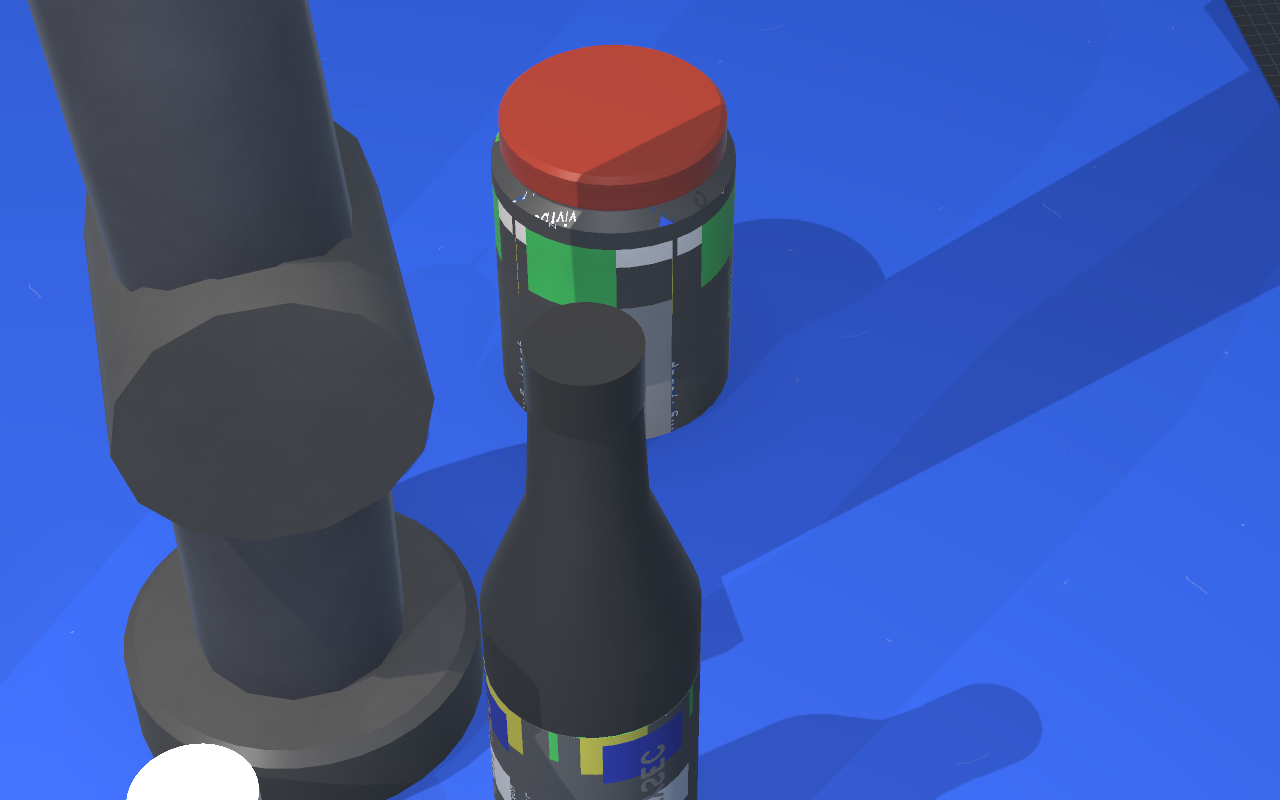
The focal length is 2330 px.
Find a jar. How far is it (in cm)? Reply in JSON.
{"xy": [620, 213], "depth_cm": 78.7}
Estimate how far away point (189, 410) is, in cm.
62.0
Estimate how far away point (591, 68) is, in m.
0.821
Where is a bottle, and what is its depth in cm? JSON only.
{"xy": [590, 586], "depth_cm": 59.4}
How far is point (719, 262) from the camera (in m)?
0.825
